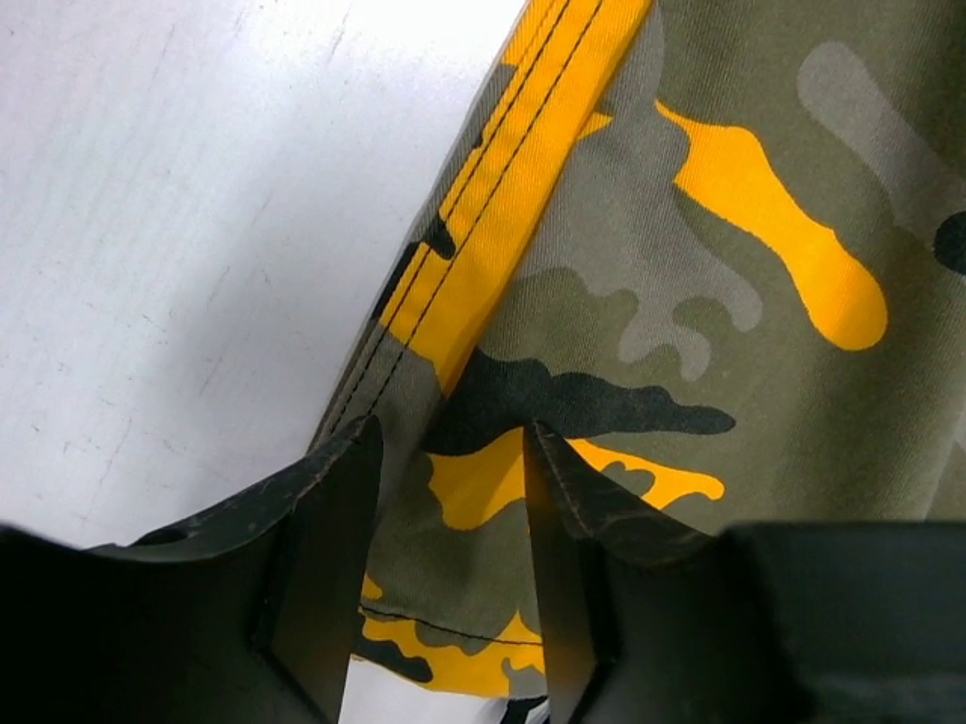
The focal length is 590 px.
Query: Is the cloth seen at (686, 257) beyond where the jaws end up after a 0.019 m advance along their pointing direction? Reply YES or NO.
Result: YES
